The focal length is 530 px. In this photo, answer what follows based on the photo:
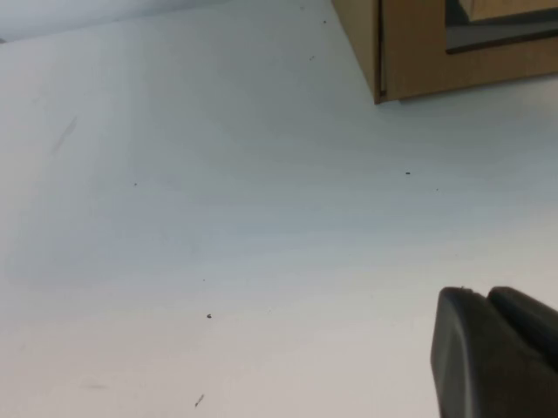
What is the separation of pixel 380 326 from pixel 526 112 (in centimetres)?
23.0

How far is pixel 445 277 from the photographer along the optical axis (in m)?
0.29

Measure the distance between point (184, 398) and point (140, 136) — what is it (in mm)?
263

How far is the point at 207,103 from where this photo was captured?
48.9 centimetres

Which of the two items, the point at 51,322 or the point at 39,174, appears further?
the point at 39,174

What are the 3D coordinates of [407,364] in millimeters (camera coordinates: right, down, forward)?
(65, 72, 257)

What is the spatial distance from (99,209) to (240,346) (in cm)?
17.1

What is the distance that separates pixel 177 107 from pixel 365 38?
0.18 m

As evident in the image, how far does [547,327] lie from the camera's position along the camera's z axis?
9.5 cm

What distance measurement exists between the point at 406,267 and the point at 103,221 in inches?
8.39

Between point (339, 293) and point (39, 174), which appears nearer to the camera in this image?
point (339, 293)

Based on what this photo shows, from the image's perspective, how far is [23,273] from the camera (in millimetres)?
350

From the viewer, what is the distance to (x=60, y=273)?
0.34 metres

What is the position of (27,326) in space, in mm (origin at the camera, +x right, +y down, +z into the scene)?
(-146, 66, 315)

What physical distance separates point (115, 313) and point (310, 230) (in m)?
0.13

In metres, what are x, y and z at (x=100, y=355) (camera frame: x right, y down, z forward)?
(-0.095, 0.077, 0.292)

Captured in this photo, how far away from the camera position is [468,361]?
0.282 ft

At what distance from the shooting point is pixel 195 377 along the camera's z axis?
27.2cm

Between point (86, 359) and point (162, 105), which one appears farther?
point (162, 105)

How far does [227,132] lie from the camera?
0.45 metres

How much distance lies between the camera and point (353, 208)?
1.141ft
